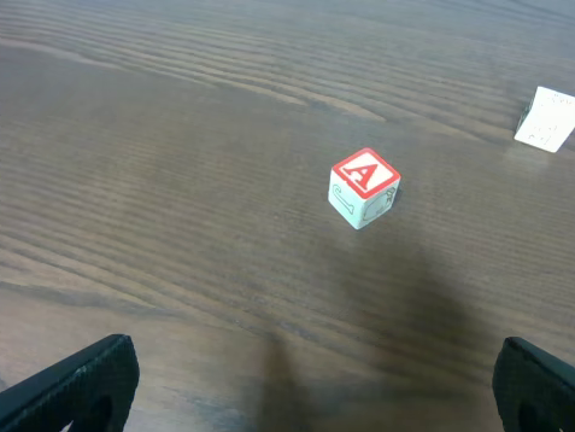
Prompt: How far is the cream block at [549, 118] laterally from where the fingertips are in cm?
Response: right by 16.0

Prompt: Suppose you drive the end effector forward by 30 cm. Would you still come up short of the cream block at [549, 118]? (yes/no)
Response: no

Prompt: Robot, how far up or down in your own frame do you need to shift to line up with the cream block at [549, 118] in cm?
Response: up by 1.7

